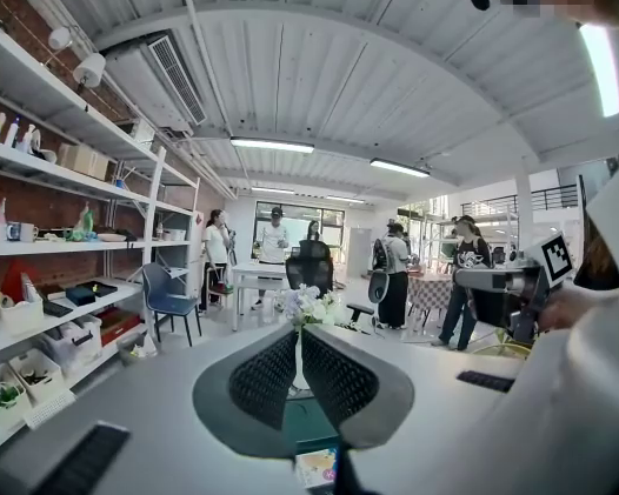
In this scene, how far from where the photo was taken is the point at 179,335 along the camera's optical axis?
5.247 feet

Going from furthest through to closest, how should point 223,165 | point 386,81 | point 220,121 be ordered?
1. point 223,165
2. point 220,121
3. point 386,81

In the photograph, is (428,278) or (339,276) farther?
(339,276)

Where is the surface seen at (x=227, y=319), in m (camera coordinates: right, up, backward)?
(-1.121, -1.009, -2.241)

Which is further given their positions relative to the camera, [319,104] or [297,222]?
[297,222]

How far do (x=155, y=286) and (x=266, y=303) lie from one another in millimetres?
1874

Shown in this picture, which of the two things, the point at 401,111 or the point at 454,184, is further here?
the point at 454,184

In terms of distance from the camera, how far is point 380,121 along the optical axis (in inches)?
80.88

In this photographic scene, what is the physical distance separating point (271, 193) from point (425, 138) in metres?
3.711

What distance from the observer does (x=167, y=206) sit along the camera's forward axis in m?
1.653

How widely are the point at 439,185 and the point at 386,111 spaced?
10.180ft

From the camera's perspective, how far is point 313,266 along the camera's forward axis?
1.430 metres

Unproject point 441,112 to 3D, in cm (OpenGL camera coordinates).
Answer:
(170.4, 168.0, -159.9)

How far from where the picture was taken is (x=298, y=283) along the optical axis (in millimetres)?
1318

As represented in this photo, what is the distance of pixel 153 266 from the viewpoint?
1430mm

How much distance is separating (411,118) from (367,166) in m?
1.657

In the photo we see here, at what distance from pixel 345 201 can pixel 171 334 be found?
15.524 feet

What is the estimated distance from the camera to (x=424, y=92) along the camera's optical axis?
1375mm

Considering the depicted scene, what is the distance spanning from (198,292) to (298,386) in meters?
2.903

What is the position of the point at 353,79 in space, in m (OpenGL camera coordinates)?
(0.488, 1.764, -1.396)

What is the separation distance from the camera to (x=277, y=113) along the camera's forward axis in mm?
2038

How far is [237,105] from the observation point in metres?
1.826

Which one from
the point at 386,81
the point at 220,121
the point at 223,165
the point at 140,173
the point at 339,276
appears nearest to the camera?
the point at 386,81
